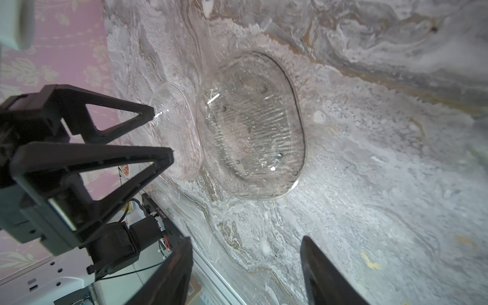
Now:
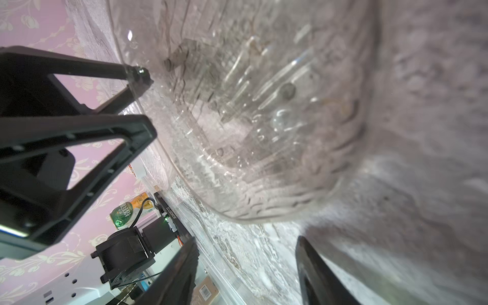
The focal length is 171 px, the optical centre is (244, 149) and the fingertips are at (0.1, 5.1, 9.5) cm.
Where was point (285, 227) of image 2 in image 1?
[292, 195]
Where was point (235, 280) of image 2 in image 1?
[229, 265]
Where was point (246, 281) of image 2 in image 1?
[242, 260]
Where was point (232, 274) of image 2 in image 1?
[227, 259]
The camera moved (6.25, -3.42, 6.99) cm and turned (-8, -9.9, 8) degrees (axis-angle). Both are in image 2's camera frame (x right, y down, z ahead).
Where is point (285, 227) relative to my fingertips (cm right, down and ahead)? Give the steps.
In image 1: (292, 195)
Lens distortion: small
With the camera's turn undone = (292, 195) rotated by (8, 9.9, -8) degrees = (329, 163)
Parallax in y = 163 - 227 = -64 px
Pixels from centre = 163 - 149 = 14 px
Depth = (focal length × move down - pixels from centre × move ahead) / parallax = (171 × (-3.42) - 14 × 6.99) / (-64) = (-584.82 - 97.86) / (-64) = -682.68 / (-64) = 10.7 cm
Right of the camera ≈ 2.6 cm
Down from the camera ≈ 4.6 cm
From the fingertips = (right, down, depth) - fingertips = (2.6, 4.6, 10.7) - (0.1, 5.1, 9.5) = (2.5, -0.5, 1.2) cm
Would the fingertips close on that exact spot? maybe
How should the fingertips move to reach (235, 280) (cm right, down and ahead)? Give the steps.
In image 1: (229, 265)
Lens distortion: small
With the camera's turn undone = (229, 265) rotated by (8, 9.9, -8) degrees = (272, 233)
Parallax in y = 233 - 280 = -47 px
Pixels from centre = 233 - 149 = 84 px
Depth = (focal length × move down - pixels from centre × move ahead) / parallax = (171 × (-3.42) - 84 × 6.99) / (-47) = (-584.82 - 587.16) / (-47) = -1171.98 / (-47) = 24.9 cm
Right of the camera ≈ -1.3 cm
Down from the camera ≈ 17.8 cm
From the fingertips = (right, down, depth) - fingertips = (-1.3, 17.8, 24.9) - (0.1, 5.1, 9.5) = (-1.4, 12.7, 15.4) cm
Would the fingertips close on that exact spot? no
